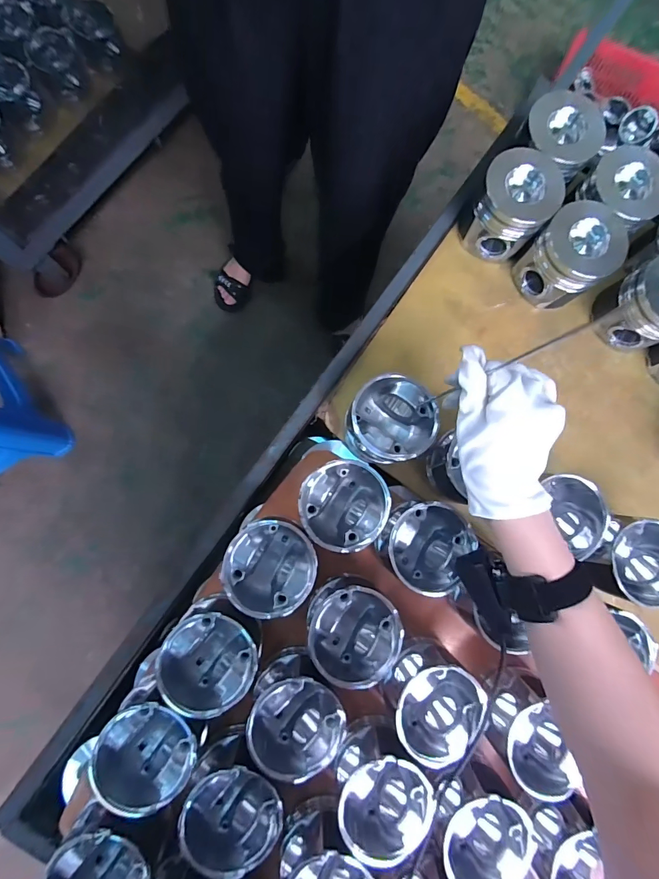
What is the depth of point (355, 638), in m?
0.399
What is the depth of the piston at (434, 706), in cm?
43.3
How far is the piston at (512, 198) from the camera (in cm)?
49.8
